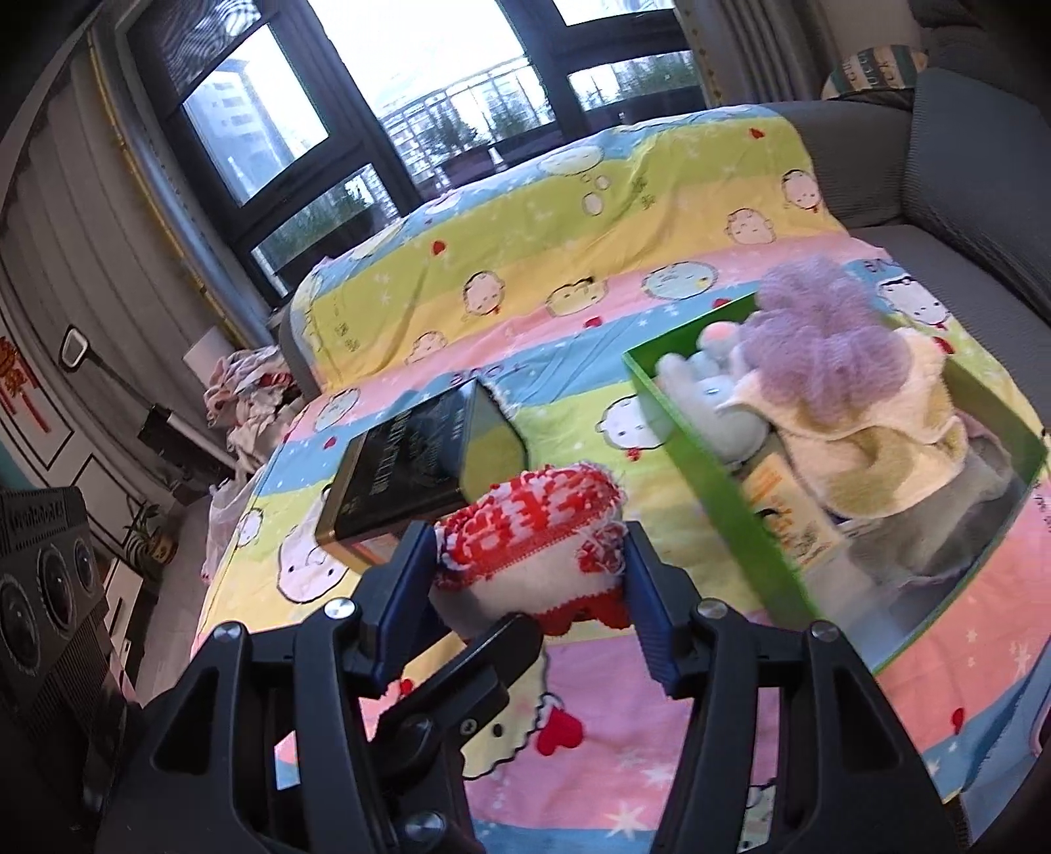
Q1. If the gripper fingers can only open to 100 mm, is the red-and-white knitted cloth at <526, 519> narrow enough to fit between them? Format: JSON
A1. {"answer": true}

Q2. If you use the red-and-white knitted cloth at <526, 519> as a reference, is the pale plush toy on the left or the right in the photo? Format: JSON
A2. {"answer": "right"}

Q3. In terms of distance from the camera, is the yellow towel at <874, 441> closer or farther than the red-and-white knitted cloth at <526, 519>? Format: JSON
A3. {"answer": "farther"}

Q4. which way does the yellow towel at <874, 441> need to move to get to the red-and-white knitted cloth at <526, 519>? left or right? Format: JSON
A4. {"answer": "left"}

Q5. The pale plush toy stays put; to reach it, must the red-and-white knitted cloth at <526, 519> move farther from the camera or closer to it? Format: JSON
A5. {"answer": "farther"}

